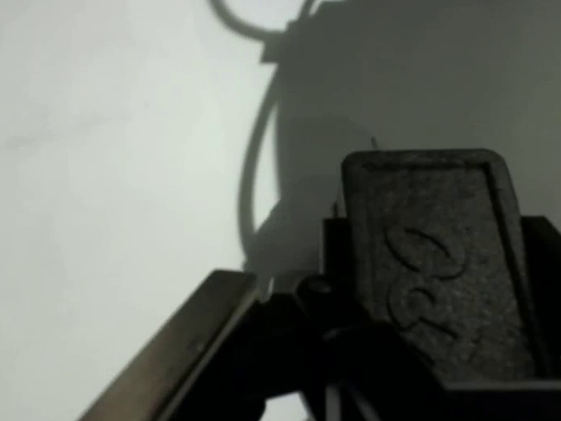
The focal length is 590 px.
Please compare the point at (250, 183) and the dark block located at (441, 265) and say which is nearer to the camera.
The dark block located at (441, 265).

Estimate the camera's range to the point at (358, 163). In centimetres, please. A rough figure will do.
17cm.

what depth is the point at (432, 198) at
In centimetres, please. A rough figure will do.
16cm.

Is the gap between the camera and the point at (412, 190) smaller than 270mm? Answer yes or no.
Yes.

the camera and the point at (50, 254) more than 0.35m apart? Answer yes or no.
No.

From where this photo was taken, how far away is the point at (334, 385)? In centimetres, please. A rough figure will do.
10cm.

